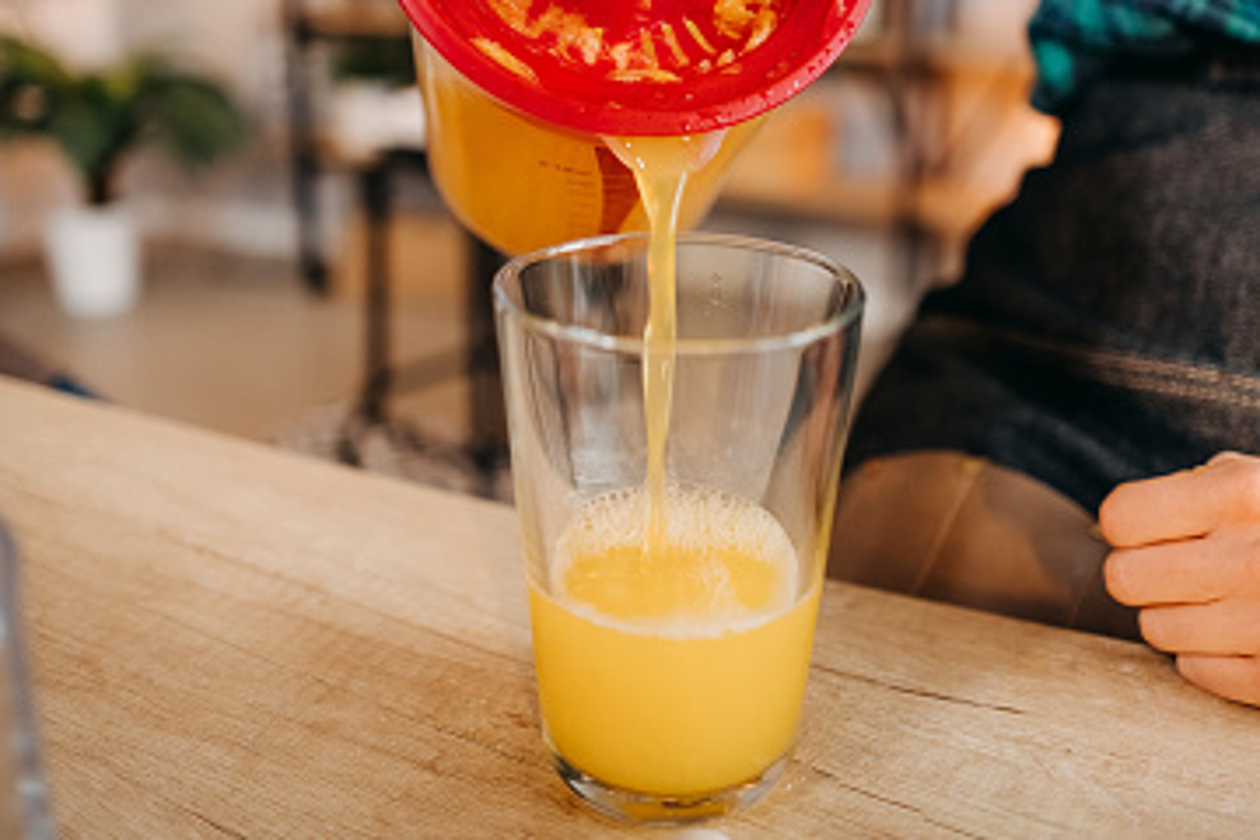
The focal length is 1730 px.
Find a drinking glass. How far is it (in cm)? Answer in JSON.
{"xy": [677, 509], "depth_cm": 41.3}
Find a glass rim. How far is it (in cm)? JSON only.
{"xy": [680, 344], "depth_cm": 37.1}
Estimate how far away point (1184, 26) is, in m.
0.62
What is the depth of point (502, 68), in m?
0.44
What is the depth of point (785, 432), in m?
0.39
